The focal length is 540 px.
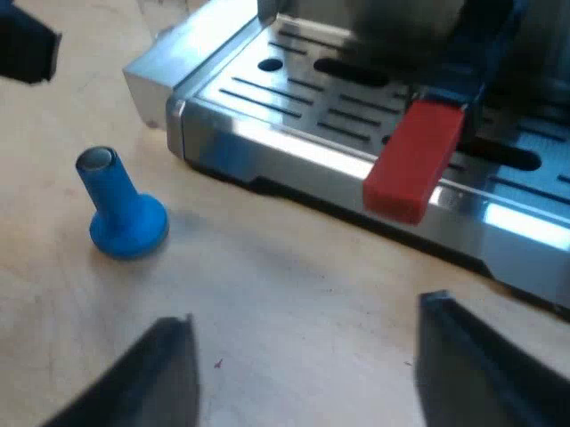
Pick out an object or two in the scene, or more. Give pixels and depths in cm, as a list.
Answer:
- espresso machine (294, 133): 34.3 cm
- blue tamper (125, 213): 34.6 cm

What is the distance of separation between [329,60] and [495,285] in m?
0.192

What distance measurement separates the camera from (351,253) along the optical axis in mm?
348

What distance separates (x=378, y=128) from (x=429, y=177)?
0.547 feet

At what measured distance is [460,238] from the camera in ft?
1.001

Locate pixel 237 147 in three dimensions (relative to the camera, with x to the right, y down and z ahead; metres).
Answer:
(-0.037, -0.050, 0.359)

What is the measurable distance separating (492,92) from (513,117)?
0.087 ft

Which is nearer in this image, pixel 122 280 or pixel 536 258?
pixel 536 258

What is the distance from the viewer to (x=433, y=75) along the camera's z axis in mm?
204

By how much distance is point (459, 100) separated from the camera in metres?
0.195

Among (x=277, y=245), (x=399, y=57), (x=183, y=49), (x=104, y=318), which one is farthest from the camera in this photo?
(x=183, y=49)

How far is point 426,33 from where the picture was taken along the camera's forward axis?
0.377 meters

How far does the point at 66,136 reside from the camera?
450 mm

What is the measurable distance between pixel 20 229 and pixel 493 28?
1.083ft

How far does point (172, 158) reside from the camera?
42.2 centimetres

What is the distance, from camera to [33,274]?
360 mm

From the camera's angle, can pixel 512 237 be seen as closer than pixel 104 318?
Yes

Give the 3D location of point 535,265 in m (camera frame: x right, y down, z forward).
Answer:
(0.127, 0.022, 0.287)
